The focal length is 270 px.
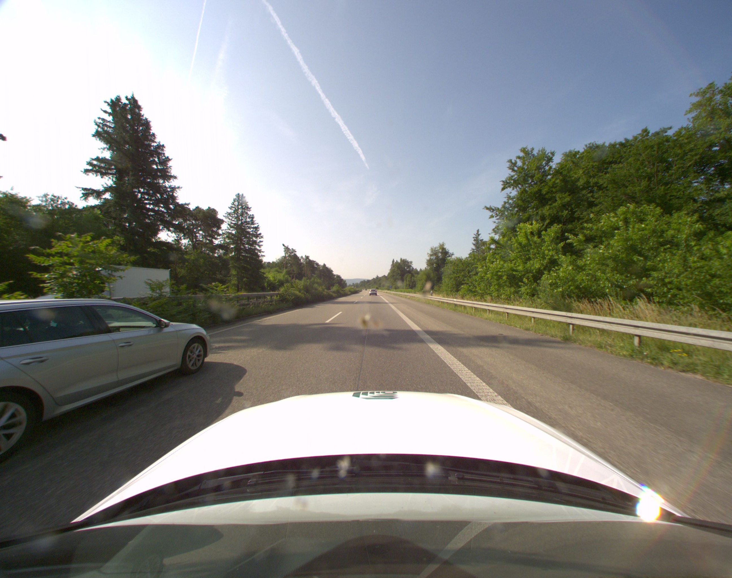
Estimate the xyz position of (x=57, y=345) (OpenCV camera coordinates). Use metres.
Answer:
(-3.44, 0.63, 3.01)

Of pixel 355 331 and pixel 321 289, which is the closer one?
pixel 355 331

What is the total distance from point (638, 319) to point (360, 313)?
1235 cm

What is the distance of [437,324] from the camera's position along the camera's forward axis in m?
11.3

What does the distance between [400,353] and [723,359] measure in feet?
17.6

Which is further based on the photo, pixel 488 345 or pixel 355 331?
pixel 355 331

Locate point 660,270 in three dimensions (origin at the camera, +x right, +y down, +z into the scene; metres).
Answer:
(9.46, -0.53, 8.95)

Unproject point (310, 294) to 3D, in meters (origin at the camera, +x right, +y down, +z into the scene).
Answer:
(-6.91, 0.84, 31.07)

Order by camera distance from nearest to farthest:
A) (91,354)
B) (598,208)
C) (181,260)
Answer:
(91,354) < (598,208) < (181,260)

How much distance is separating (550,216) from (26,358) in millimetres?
28150

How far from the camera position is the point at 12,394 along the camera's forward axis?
2569 mm

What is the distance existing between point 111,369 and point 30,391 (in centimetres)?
73

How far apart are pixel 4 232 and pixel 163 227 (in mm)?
15440

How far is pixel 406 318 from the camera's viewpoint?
546 inches

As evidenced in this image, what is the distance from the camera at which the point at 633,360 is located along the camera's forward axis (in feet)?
18.1

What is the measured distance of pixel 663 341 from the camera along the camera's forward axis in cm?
634

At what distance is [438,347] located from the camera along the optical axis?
6939 millimetres

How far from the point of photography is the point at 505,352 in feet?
20.9

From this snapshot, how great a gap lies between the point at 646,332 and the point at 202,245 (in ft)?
197

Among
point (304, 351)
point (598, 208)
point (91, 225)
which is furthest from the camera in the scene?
point (91, 225)

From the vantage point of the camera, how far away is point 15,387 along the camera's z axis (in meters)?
2.56

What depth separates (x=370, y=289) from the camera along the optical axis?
6506cm
